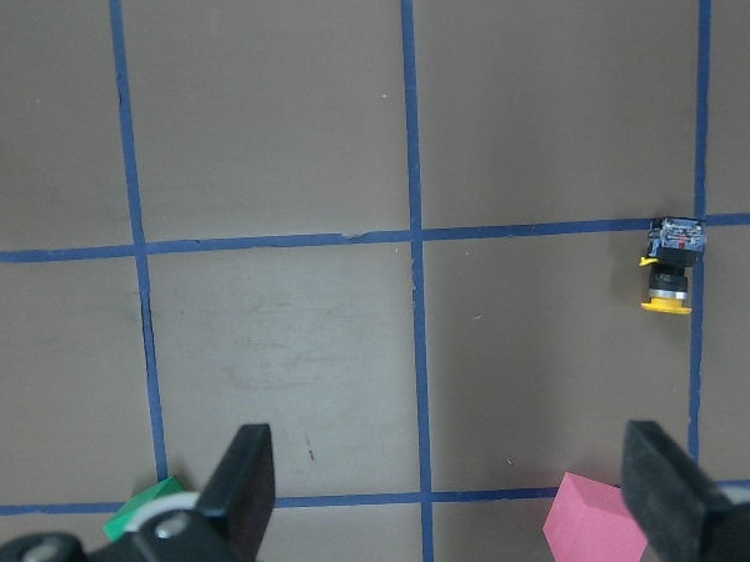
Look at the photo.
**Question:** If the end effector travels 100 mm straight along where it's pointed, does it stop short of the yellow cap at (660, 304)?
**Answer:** yes

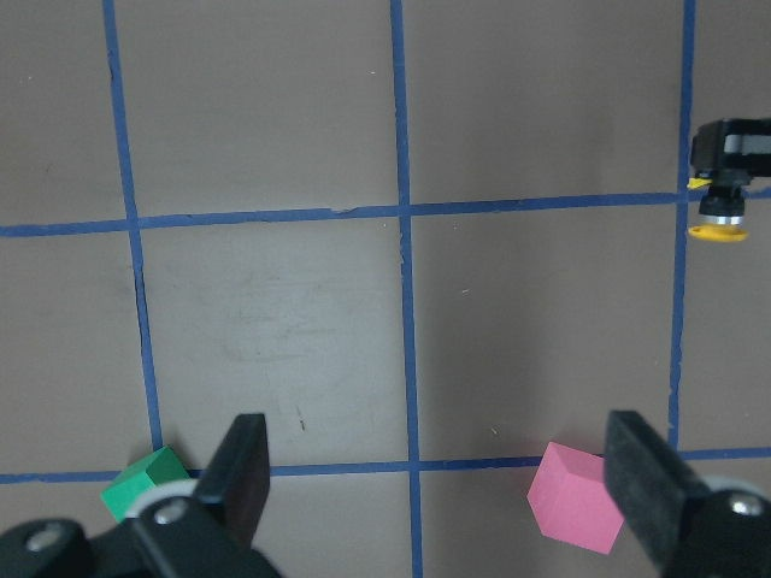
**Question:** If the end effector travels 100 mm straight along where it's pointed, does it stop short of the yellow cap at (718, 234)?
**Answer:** yes

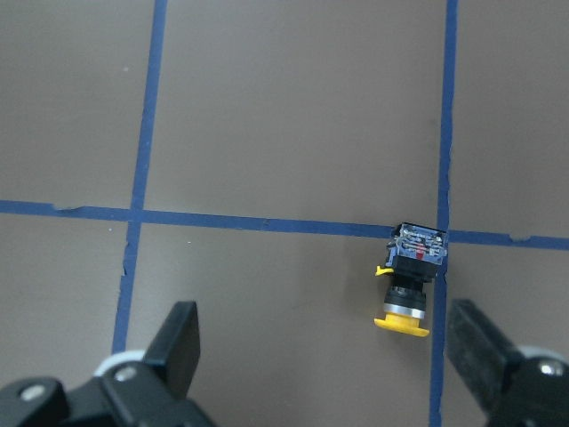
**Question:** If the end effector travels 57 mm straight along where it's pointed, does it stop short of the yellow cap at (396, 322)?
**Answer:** yes

